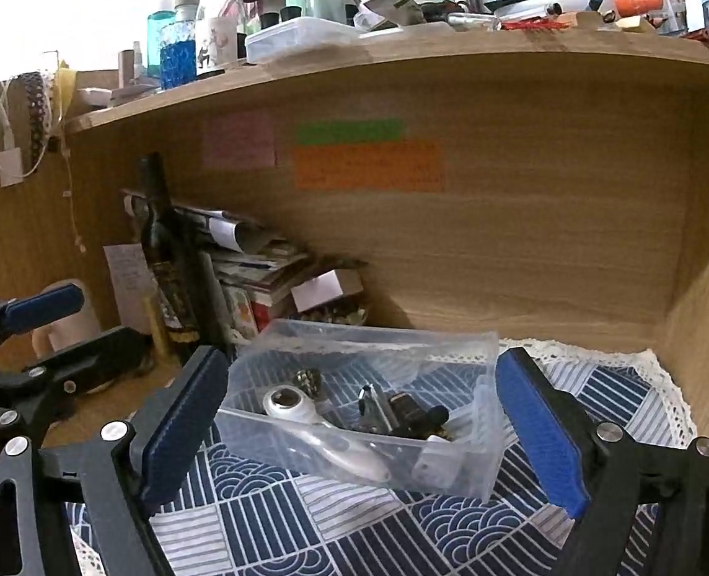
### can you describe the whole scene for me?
a clear plastic bin with a white-handled tool and some small dark and metallic items sits on a blue and white patterned cloth, between black gripper fingers with blue pads. behind it are a dark bottle, a pile of papers and books, and a wooden back panel with colored paper notes on it. a curved wooden shelf above is crowded with bottles, containers and other clutter.

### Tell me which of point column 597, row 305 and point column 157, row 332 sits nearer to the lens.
point column 597, row 305

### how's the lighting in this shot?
bright at the top left, dimmer under the shelf

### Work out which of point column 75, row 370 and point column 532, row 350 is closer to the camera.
point column 75, row 370

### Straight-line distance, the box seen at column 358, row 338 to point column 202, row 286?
21.1 centimetres

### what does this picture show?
a robot gripper reaching toward a see-through plastic bin of small items on a cloth-covered desk under a cluttered wooden shelf.

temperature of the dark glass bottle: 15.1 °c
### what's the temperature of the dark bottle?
15.1 °c

